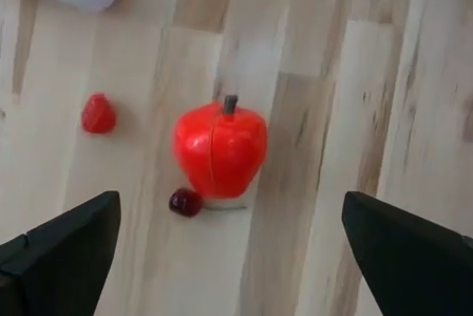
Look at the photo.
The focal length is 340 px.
Exceeds 0.098 m in width: the red toy apple located at (x=221, y=130)?
A: Yes B: No

B

Set the gripper width for the small red berry located at (x=98, y=116): how wide is it?

0.021 m

the depth at the dark cherry located at (x=186, y=203)?
A: 1.948 m B: 0.230 m C: 0.469 m D: 0.956 m

B

